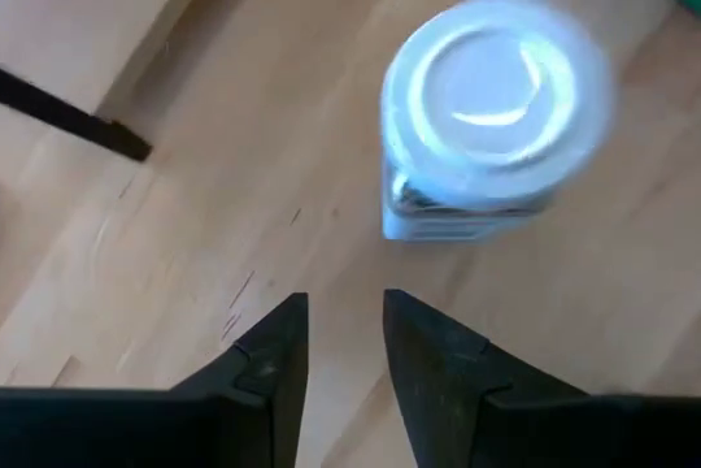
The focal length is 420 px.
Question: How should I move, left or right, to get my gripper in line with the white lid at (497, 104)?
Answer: right

